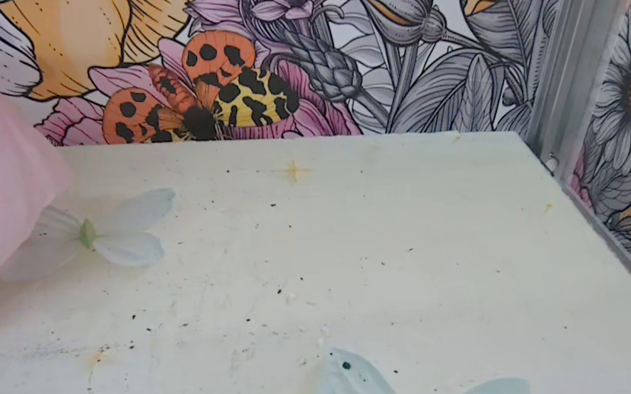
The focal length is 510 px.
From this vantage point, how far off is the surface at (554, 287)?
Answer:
Roughly 29.1 centimeters.
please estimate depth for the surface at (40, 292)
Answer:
Close to 29.7 centimeters.
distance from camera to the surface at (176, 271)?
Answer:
30.9 centimeters, roughly.
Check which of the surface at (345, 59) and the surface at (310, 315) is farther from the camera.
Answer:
That's the surface at (345, 59).
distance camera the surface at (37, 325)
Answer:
That's 27.6 centimeters.
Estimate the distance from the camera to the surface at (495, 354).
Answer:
It's about 25.2 centimeters away.
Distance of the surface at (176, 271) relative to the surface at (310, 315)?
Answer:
I'd say 8.5 centimeters.
